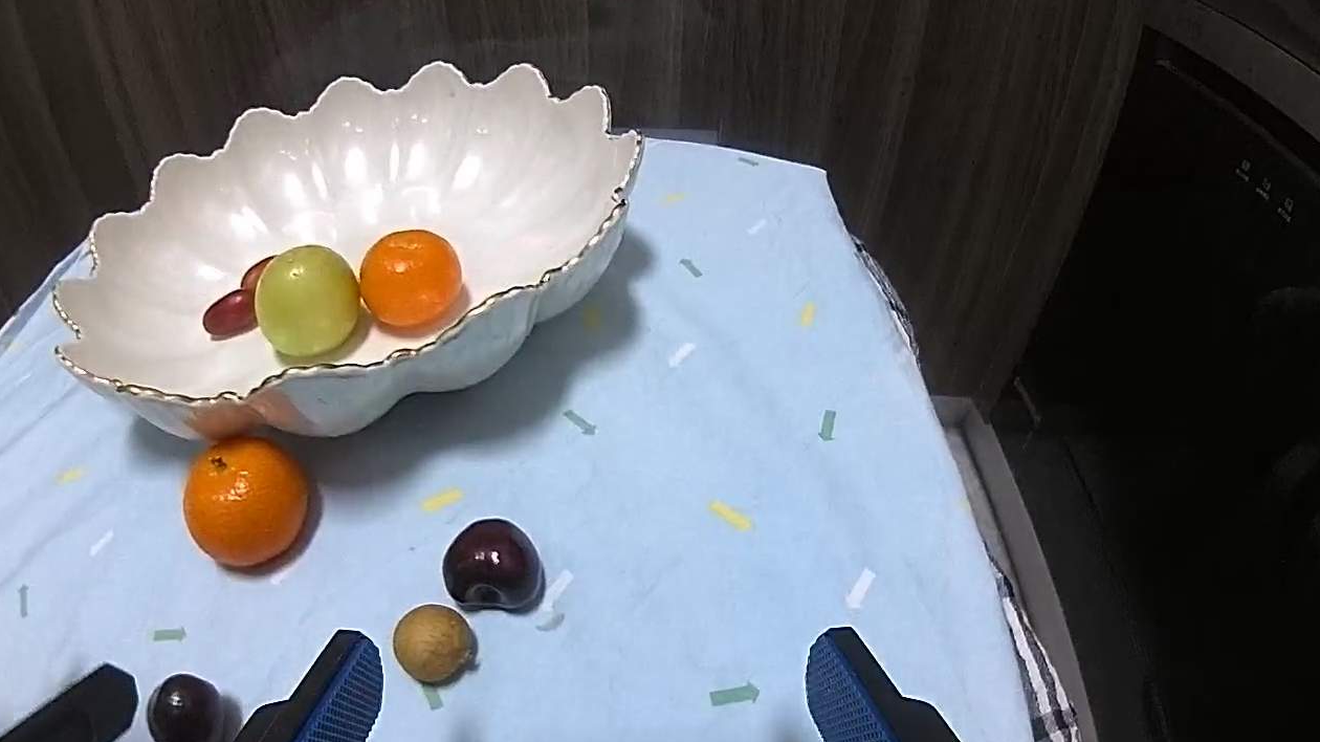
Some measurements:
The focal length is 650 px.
Input: Looking at the dark fruit @ x=492, y=569, how wide is it?
a) 0.05m
b) 0.03m
Output: b
Input: Looking at the small tan fruit @ x=429, y=639, how wide is it?
a) 0.01m
b) 0.02m
Output: b
Input: Which has the lower depth value, the bowl @ x=522, y=176 or the small tan fruit @ x=429, y=639?
a) the small tan fruit
b) the bowl
Output: a
